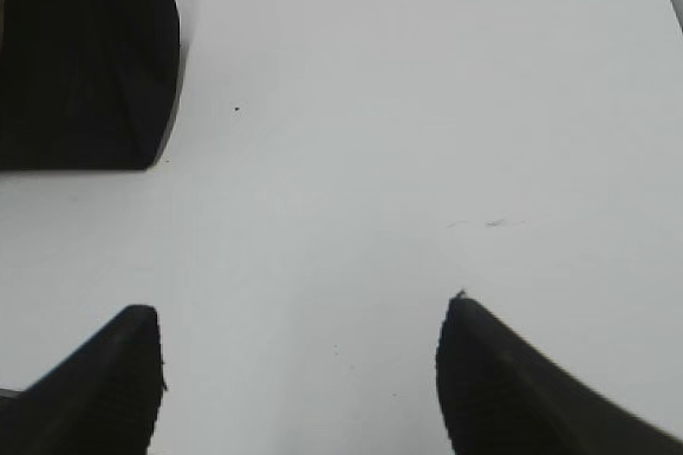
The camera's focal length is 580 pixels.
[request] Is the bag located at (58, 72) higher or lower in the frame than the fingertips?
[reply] In the frame, the bag located at (58, 72) appears higher than the fingertips.
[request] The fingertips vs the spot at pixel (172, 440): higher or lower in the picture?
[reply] In the picture, the fingertips appear higher than the spot at pixel (172, 440).
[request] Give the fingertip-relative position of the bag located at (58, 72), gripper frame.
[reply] Approximately 0.15m left, 0.01m up and 0.28m forward.
